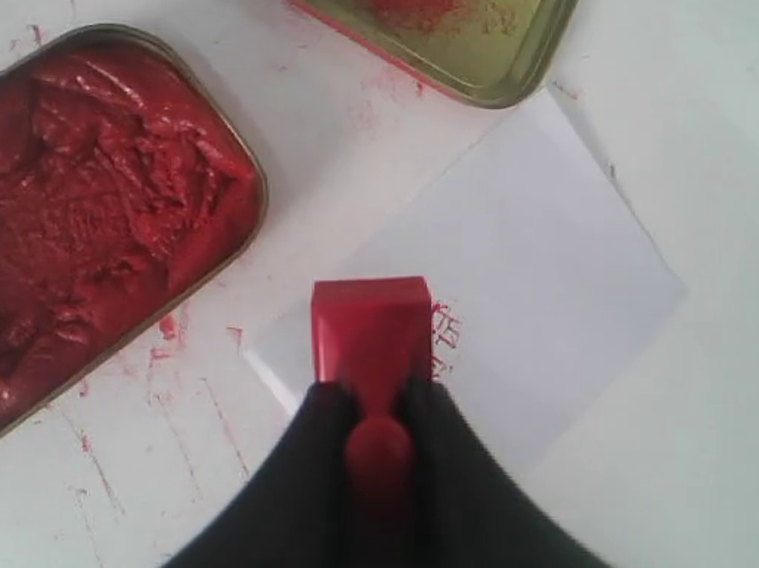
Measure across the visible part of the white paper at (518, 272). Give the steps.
Physical size ≈ 10.7 cm
Edge pixels: (432, 182), (616, 374)
Size in pixels = √((616 − 432)² + (374 − 182)²) = 266 px
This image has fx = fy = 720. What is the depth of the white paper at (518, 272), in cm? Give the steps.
Depth = focal length × physical size / size in pixels = 720 × 10.7 / 266 = 29.0 cm
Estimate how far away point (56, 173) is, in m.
0.227
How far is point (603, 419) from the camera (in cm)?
28.6
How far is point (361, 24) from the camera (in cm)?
26.2
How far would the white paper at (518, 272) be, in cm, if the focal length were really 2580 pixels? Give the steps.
Depth = focal length × physical size / size in pixels = 2580 × 10.7 / 266 = 103.8 cm
